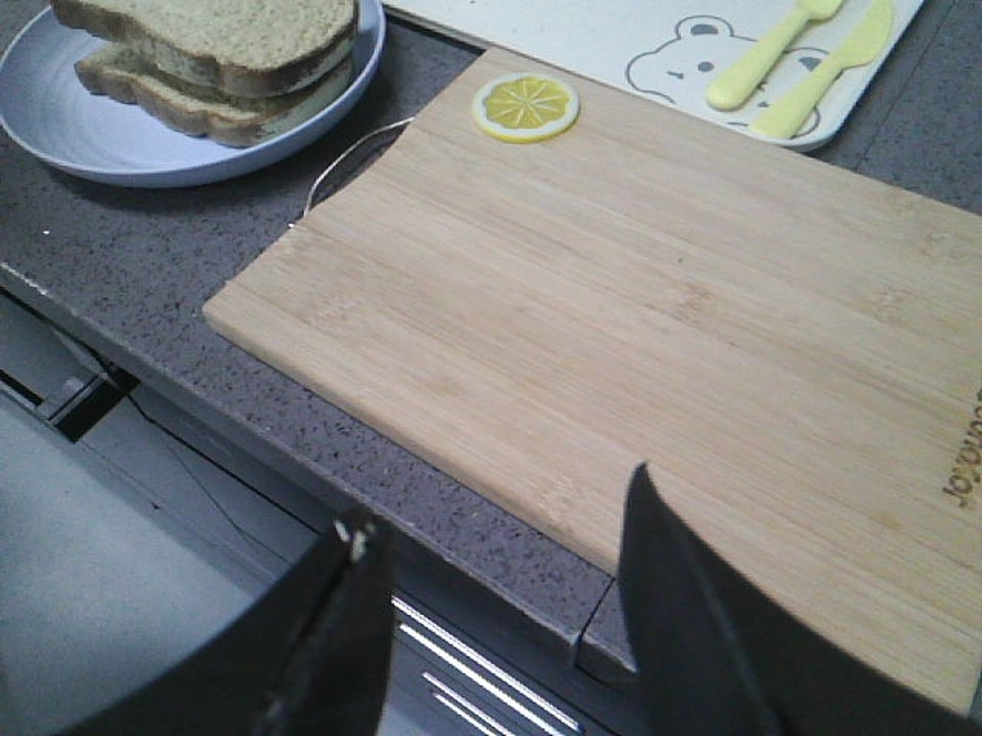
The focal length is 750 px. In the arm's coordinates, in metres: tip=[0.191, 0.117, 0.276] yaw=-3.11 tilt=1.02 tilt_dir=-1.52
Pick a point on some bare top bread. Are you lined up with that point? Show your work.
Bare top bread: at (240, 46)
Spot straight below the gripper: below the picture
Gap right in the picture ≈ -0.136 m
Gap up in the picture ≈ 0.326 m
Picture right, in the arm's axes = (cos(yaw), sin(yaw)) = (cos(-3.11), sin(-3.11)) = (-1.000, -0.032)
Picture up, in the arm's axes = (-sin(yaw), cos(yaw)) = (0.032, -1.000)
Move = gap right * picture right + gap up * picture up = -0.136 * (-1.000, -0.032) + 0.326 * (0.032, -1.000) = (0.146, -0.322) m
New position = tip + move = (0.191, 0.117) + (0.146, -0.322) = (0.337, -0.205) m
Length of the move = sqrt(0.146^2 + (-0.322)^2) = 0.354 m
Lined up (within 0.02 m)? 0.354 >= 0.02, so no
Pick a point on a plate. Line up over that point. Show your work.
Plate: at (89, 137)
Spot straight below the gripper: below the picture
Gap right in the picture ≈ -0.239 m
Gap up in the picture ≈ 0.324 m
Picture right, in the arm's axes = (cos(yaw), sin(yaw)) = (cos(-3.11), sin(-3.11)) = (-1.000, -0.032)
Picture up, in the arm's axes = (-sin(yaw), cos(yaw)) = (0.032, -1.000)
Move = gap right * picture right + gap up * picture up = -0.239 * (-1.000, -0.032) + 0.324 * (0.032, -1.000) = (0.249, -0.316) m
New position = tip + move = (0.191, 0.117) + (0.249, -0.316) = (0.440, -0.199) m
Length of the move = sqrt(0.249^2 + (-0.316)^2) = 0.402 m
Already lined up (within 0.02 m)? 0.402 >= 0.02, so no
